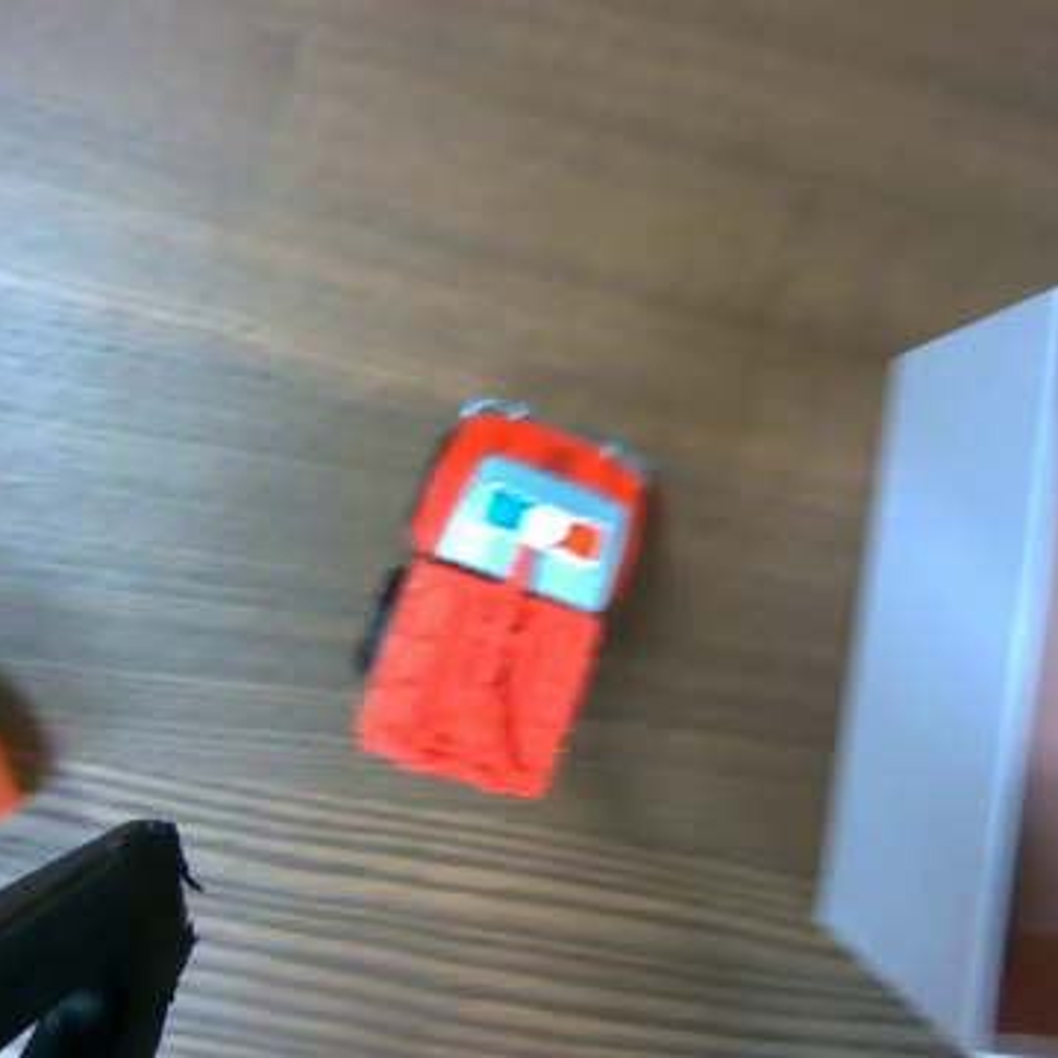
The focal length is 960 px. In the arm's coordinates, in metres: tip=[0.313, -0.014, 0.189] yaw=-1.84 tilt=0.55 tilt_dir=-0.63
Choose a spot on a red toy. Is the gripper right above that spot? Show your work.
Red toy: at (480, 645)
Spot straight below the gripper: (521, 704)
Error right in the picture ~ -0.010 m
Error up in the picture ~ 0.014 m
Picture right, in the arm's axes = (cos(yaw), sin(yaw)) = (cos(-1.84), sin(-1.84)) = (-0.266, -0.964)
Picture up, in the arm's axes = (-sin(yaw), cos(yaw)) = (0.964, -0.266)
Move = error right * picture right + error up * picture up = -0.010 * (-0.266, -0.964) + 0.014 * (0.964, -0.266) = (0.016, 0.006) m
New position = tip + move = (0.313, -0.014) + (0.016, 0.006) = (0.329, -0.008) m
Distance to move = sqrt(0.016**2 + 0.006**2) = 0.017 m
Lined up (within 0.02 m)? 0.017 < 0.02, so yes
